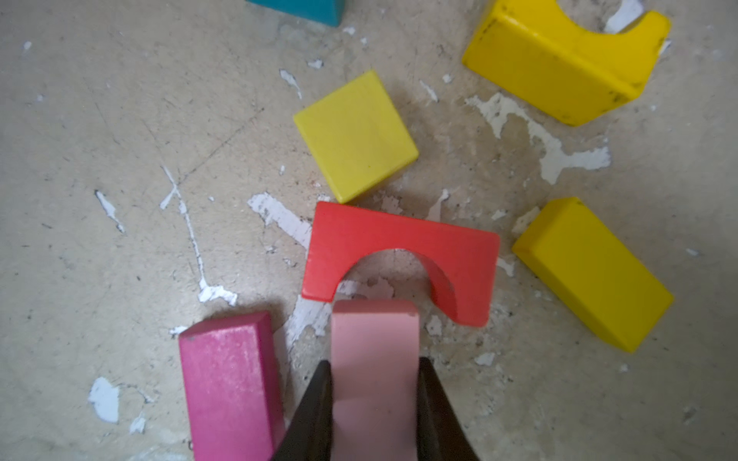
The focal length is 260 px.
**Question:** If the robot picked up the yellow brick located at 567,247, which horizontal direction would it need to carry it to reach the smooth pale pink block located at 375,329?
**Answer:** Left.

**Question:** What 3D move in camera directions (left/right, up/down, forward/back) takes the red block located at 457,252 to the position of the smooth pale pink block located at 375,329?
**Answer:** Left by 1.0 inches, down by 0.9 inches, forward by 0.1 inches.

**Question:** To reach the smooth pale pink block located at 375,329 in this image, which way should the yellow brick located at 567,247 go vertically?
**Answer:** Down.

